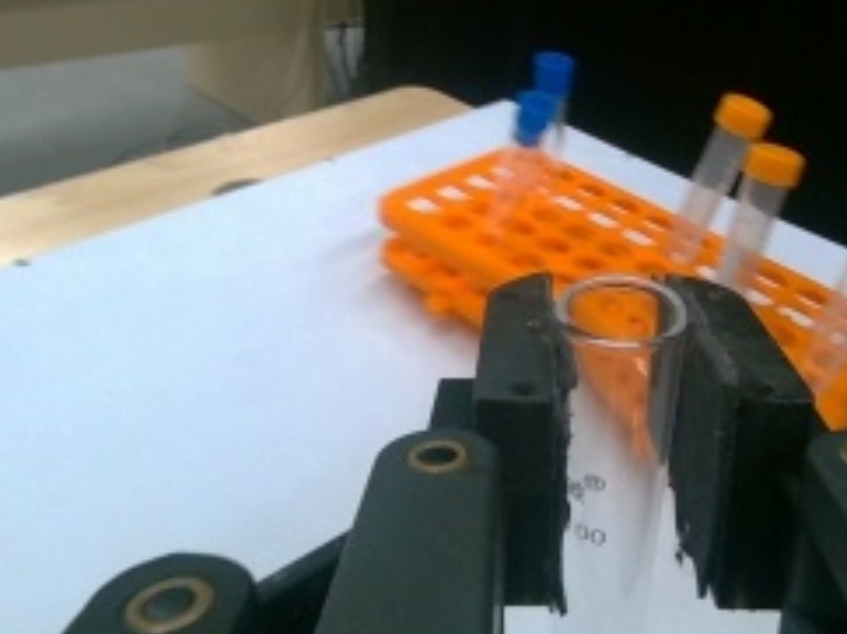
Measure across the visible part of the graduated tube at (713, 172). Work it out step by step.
Real size: about 8.4 cm
Opposite edges: (671, 257), (750, 100)
Size in pixels = sqrt((750 - 671)^2 + (257 - 100)^2) = 176 px
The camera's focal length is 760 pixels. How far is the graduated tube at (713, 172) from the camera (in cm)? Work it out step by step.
Distance from the camera = focal length * real size / size in pixels = 760 * 8.4 / 176 = 36.3 cm
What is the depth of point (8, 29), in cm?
134.1
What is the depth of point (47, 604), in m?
0.241
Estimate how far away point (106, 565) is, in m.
0.255
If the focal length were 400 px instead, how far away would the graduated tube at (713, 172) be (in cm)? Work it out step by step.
Distance from the camera = focal length * real size / size in pixels = 400 * 8.4 / 176 = 19.1 cm
